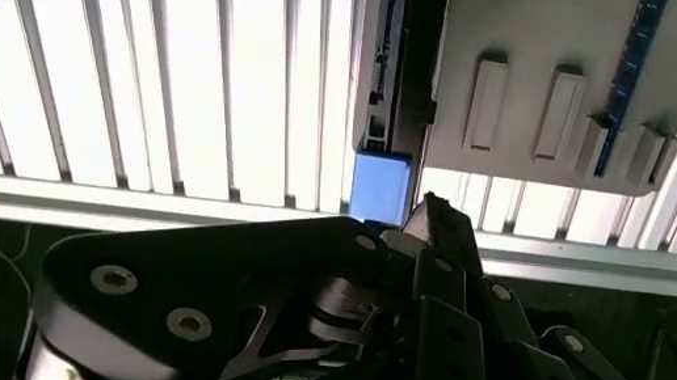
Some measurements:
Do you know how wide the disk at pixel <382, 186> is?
Around 0.022 m
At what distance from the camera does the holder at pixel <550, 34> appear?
Around 0.301 m
